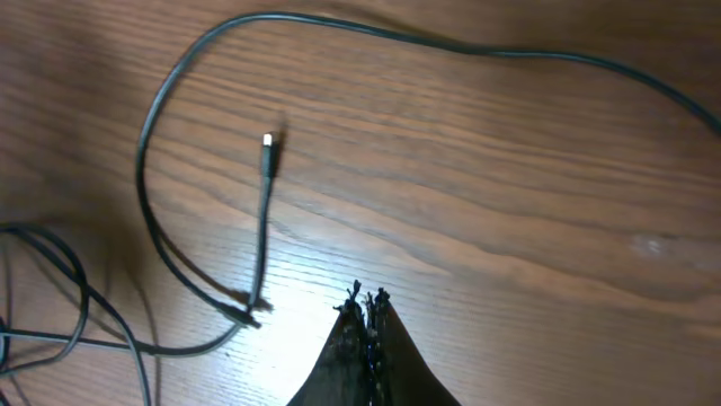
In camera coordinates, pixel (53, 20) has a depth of 24.1 centimeters.
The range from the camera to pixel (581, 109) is 20.7 centimeters.
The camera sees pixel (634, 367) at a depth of 22.2 centimeters.
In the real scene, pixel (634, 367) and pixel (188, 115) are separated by 32.2 centimeters, point to point.
